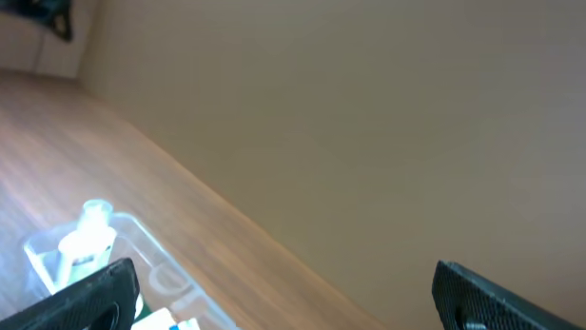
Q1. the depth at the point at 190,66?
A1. 79.1 centimetres.

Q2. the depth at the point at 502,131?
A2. 52.4 centimetres.

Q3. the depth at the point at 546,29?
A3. 48.1 centimetres.

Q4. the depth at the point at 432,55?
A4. 55.6 centimetres.

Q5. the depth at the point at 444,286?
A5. 9.1 centimetres.

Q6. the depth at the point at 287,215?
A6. 72.4 centimetres.

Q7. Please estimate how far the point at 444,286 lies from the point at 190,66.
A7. 81.8 centimetres.

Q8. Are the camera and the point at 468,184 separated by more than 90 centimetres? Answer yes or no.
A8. No.

